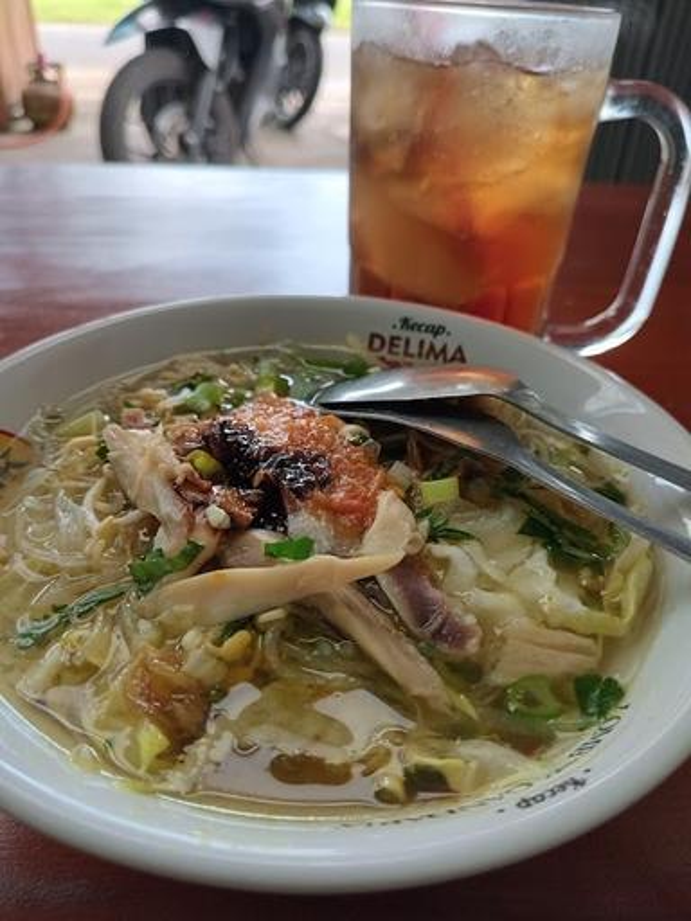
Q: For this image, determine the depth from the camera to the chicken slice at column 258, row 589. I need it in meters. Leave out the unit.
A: 0.366
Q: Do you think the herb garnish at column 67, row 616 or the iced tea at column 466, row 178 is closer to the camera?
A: herb garnish
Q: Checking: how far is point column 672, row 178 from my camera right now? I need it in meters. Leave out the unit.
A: 0.482
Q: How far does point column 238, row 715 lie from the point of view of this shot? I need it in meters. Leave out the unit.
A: 0.361
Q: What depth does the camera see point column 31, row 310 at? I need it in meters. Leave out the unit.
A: 0.553
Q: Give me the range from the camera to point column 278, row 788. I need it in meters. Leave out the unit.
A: 0.346
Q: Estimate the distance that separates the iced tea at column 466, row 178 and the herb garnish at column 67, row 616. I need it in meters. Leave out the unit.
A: 0.206
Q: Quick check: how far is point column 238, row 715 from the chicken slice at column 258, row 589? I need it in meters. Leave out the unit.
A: 0.034
